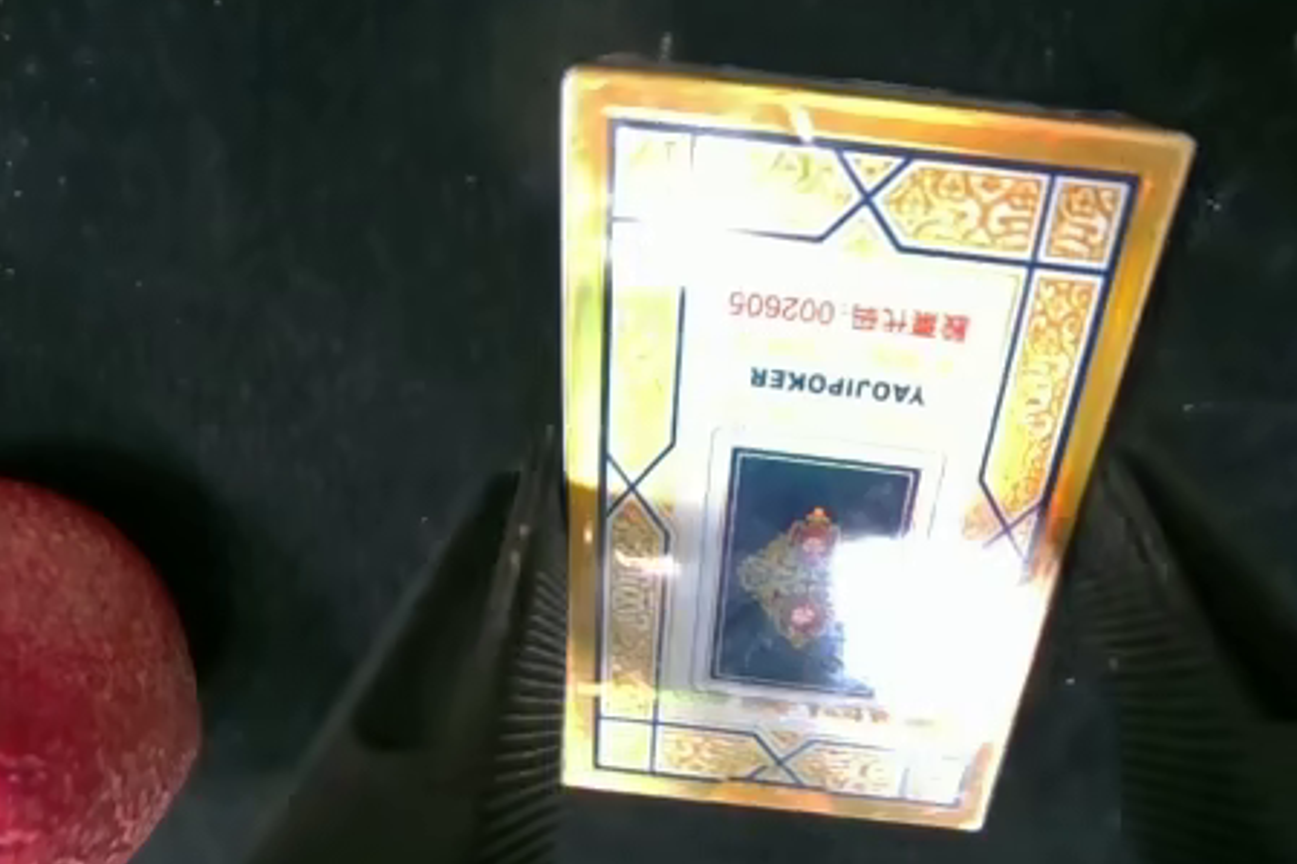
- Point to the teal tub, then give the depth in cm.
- I'd need a view that shows the teal tub, and this one doesn't.
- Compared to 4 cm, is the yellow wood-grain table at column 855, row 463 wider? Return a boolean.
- I'd need a view that shows the yellow wood-grain table, and this one doesn't.
